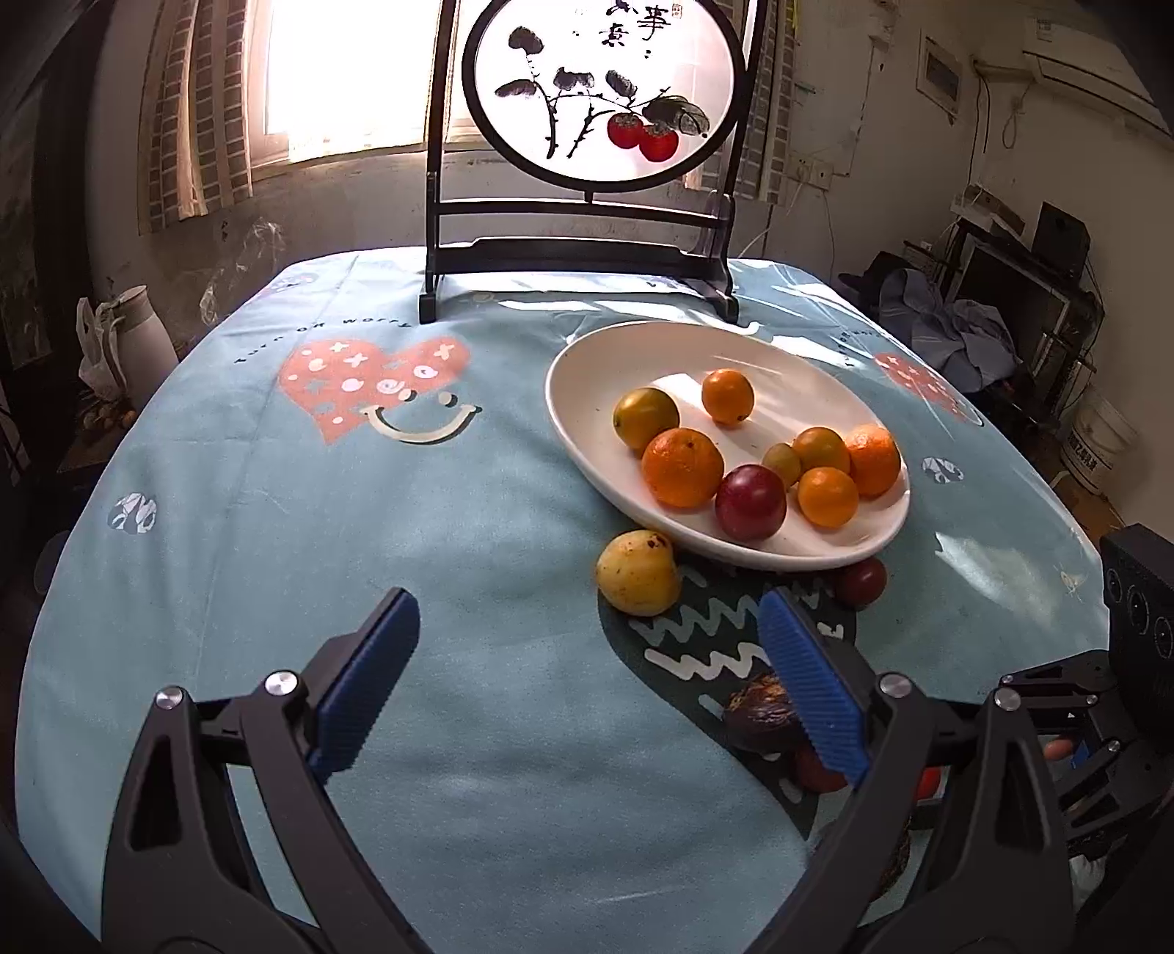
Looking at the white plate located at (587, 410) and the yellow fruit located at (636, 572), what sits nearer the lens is the yellow fruit.
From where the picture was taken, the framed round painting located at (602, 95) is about 35.8 cm away.
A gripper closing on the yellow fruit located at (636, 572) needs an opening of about 3.6 cm.
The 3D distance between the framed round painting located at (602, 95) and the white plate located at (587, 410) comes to 36.1 cm.
